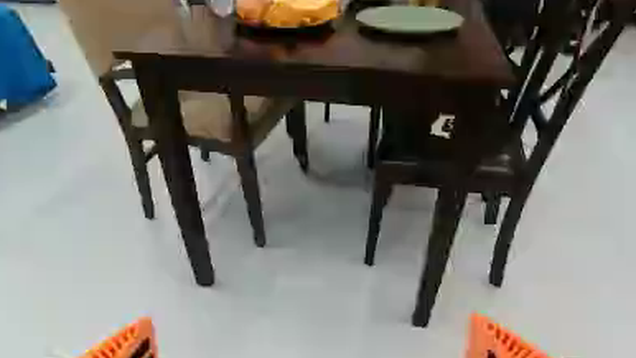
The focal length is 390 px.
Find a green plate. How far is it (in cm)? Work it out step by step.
Pixel: (416, 20)
Edge pixels: (356, 16), (461, 23)
Apparent span = √((461 - 356)² + (23 - 16)²) = 105 px
Physical span ≈ 24.6 cm
Depth = focal length × physical span / apparent span = 390 × 24.6 / 105 = 91.4 cm
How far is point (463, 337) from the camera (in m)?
1.078
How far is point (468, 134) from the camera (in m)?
0.736
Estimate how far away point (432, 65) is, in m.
0.712
